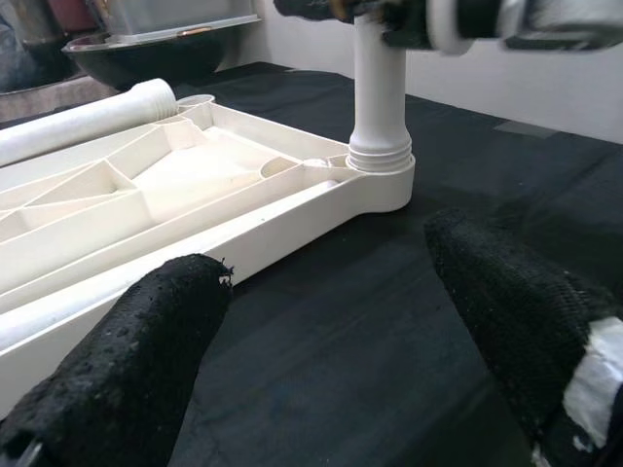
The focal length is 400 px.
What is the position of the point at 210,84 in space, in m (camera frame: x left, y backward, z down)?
(0.174, -0.666, -0.252)

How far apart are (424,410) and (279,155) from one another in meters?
0.242

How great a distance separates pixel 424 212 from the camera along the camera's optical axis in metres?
0.275

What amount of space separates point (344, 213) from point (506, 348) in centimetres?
19.4

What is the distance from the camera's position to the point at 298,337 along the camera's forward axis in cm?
19.8

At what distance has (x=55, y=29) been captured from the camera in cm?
79.9

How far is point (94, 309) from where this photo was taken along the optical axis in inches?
6.77

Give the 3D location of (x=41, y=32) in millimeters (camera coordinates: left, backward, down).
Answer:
(545, -790, -403)

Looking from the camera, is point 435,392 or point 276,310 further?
point 276,310

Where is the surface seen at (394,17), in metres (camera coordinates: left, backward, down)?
(-0.040, -0.193, -0.106)

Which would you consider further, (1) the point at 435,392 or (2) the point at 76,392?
(1) the point at 435,392

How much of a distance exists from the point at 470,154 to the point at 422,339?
8.40 inches

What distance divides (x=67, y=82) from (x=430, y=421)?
974mm

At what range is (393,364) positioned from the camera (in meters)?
0.182

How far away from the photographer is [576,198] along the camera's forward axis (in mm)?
276

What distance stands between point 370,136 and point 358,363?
143 millimetres

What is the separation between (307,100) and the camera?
1.801 ft

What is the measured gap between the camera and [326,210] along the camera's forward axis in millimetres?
250

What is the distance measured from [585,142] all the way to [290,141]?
0.845ft

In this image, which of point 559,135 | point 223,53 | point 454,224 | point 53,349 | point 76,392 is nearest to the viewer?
point 76,392

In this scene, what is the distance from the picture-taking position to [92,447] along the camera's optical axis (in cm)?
5.4

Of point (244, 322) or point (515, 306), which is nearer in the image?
point (515, 306)

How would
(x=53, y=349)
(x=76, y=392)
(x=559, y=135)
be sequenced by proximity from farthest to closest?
(x=559, y=135), (x=53, y=349), (x=76, y=392)
